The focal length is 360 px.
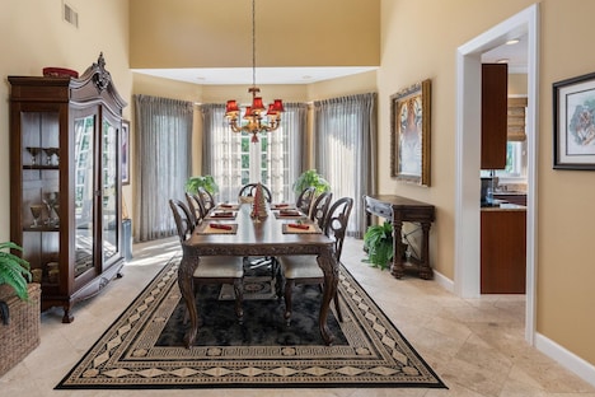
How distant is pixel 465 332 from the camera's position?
9.58 ft

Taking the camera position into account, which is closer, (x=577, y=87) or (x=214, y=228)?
(x=577, y=87)

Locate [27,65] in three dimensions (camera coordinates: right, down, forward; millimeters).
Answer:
(-2306, -1133, 2777)

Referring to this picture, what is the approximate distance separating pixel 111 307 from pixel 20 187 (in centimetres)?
127

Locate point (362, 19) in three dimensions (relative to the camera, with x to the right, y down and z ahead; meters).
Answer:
(0.98, -2.75, 5.59)

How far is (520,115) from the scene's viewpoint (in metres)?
6.39

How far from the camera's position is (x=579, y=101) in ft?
7.68

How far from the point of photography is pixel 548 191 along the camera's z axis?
259 centimetres

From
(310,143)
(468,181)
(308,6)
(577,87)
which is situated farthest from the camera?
(310,143)

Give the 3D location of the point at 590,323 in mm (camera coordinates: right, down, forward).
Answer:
(1661, 713, 2338)

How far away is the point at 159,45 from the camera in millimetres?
5282

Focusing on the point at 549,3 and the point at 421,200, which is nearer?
the point at 549,3

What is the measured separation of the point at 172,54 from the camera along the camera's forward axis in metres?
5.30

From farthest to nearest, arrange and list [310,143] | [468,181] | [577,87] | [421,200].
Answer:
1. [310,143]
2. [421,200]
3. [468,181]
4. [577,87]

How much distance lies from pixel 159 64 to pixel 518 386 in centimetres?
553

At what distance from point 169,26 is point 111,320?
4.42 meters

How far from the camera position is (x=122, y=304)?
3.16m

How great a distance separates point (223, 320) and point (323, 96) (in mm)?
4738

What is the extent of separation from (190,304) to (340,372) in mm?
1066

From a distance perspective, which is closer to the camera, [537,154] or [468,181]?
[537,154]

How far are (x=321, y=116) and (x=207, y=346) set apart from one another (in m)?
4.81

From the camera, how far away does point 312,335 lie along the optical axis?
273cm

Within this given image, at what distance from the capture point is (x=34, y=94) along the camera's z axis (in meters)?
2.56
